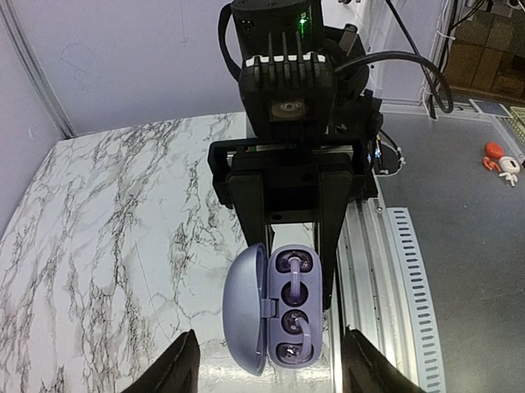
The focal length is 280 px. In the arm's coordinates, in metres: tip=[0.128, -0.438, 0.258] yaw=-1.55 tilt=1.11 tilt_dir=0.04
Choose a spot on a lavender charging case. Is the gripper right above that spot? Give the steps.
Lavender charging case: at (256, 300)
Spot straight below the gripper: (274, 356)
Offset right in the picture ~ -0.006 m
Offset up in the picture ~ 0.021 m
Picture right, in the arm's axes = (cos(yaw), sin(yaw)) = (cos(-1.55), sin(-1.55)) = (0.021, -1.000)
Picture up, in the arm's axes = (-sin(yaw), cos(yaw)) = (1.000, 0.021)
Move = offset right * picture right + offset up * picture up = -0.006 * (0.021, -1.000) + 0.021 * (1.000, 0.021) = (0.021, 0.006) m
Target = tip + move = (0.128, -0.438) + (0.021, 0.006) = (0.149, -0.432) m
Length of the move = sqrt(0.021**2 + 0.006**2) = 0.022 m
Lined up (within 0.02 m)? 0.022 >= 0.02, so no
